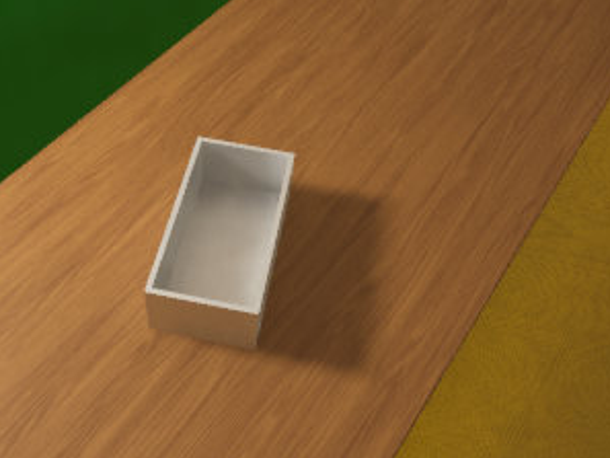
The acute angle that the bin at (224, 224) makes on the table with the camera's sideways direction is 81°.
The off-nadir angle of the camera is 38°.
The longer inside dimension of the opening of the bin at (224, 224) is 0.20 m.
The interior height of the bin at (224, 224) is 0.06 m.
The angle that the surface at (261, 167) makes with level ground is 90°.
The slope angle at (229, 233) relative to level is 0°.
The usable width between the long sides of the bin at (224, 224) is 0.10 m.
